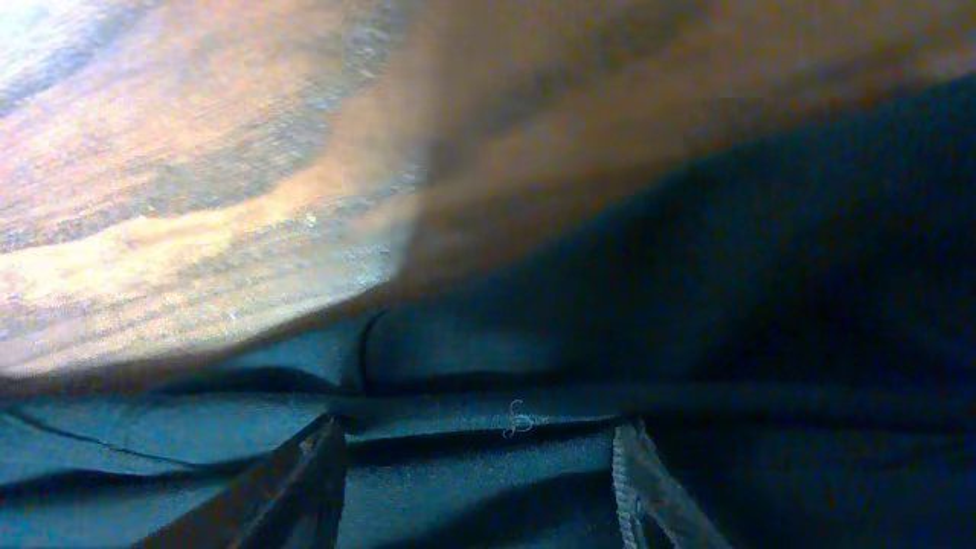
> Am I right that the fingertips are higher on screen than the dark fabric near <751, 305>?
nope
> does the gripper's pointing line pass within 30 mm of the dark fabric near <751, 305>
nope
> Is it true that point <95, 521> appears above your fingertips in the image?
nope
